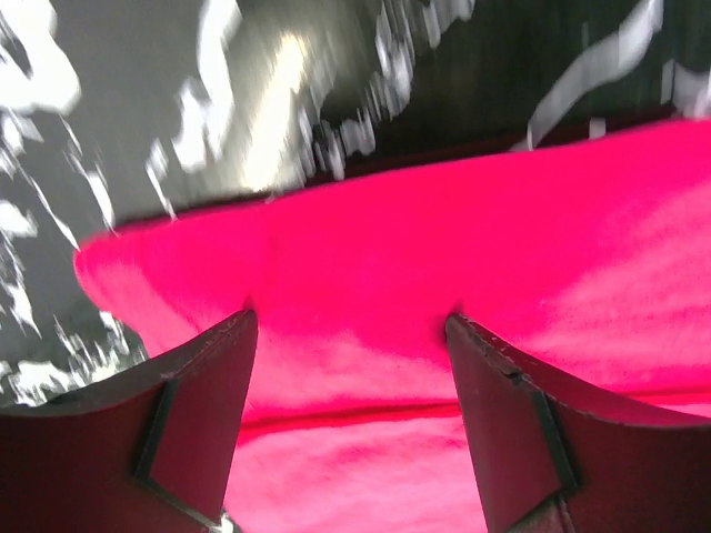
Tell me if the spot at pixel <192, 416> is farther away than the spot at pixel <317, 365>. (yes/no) No.
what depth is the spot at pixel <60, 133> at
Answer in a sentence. From where the picture was taken, the spot at pixel <60, 133> is about 134 mm away.
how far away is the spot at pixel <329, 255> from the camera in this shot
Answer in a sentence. Relative to the camera, the spot at pixel <329, 255> sits at a depth of 137 mm.
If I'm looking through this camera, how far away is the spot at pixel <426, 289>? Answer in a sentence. The spot at pixel <426, 289> appears at a camera distance of 139 mm.
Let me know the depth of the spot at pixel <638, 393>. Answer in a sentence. The distance from the camera to the spot at pixel <638, 393> comes out to 151 mm.
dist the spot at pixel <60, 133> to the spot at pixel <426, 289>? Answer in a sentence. Going straight from the spot at pixel <60, 133> to the spot at pixel <426, 289> covers 125 mm.
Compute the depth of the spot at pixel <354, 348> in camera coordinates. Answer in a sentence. The distance from the camera to the spot at pixel <354, 348> comes out to 155 mm.
